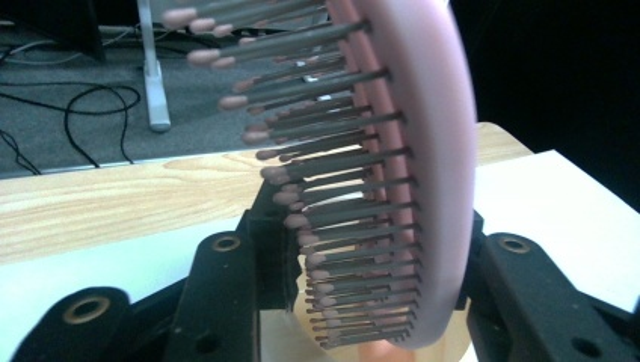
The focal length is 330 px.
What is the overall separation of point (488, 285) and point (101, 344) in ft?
0.236

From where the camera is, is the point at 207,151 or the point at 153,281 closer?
the point at 153,281

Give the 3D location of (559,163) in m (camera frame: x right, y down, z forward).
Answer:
(0.313, -0.023, 0.426)

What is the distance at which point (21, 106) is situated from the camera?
1152 mm

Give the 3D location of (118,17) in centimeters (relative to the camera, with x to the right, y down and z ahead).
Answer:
(-96.5, -78.6, 155.5)

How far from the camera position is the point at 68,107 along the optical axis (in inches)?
47.20

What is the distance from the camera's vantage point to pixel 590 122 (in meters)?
0.950

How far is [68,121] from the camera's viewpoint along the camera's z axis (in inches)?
45.33

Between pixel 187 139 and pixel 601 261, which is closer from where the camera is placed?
pixel 601 261

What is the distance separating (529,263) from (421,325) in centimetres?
2.9

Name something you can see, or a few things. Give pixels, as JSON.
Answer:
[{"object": "bristles", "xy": [332, 187]}]

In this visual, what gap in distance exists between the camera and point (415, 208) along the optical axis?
63 mm

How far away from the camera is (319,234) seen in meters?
0.076

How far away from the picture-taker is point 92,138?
1.124 meters

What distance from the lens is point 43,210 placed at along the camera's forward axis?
0.241 m

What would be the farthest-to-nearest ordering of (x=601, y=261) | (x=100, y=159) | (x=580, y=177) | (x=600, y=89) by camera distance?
1. (x=100, y=159)
2. (x=600, y=89)
3. (x=580, y=177)
4. (x=601, y=261)

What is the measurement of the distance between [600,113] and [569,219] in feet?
2.690

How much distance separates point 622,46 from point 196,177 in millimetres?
1135
